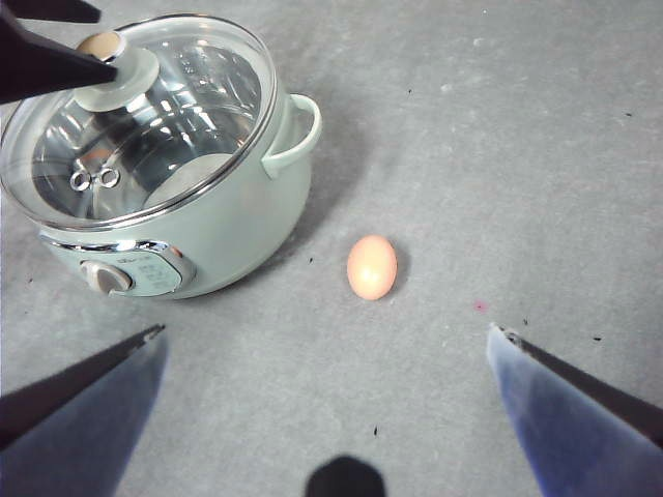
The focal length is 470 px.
Operator: Do you know how wide the egg is? No need to be exact. Don't use digits.
Robot: four centimetres
Operator: What's the physical length of the knob near <105, 279>? No need to be exact. Don't use digits.
Robot: four centimetres
Operator: From this vantage point, how far off is the pot? No need to be exact. Don't use digits.
Robot: forty-nine centimetres
Operator: Find the distance between the lid and the camera. No need to be exact. Don't use digits.
Robot: forty-seven centimetres
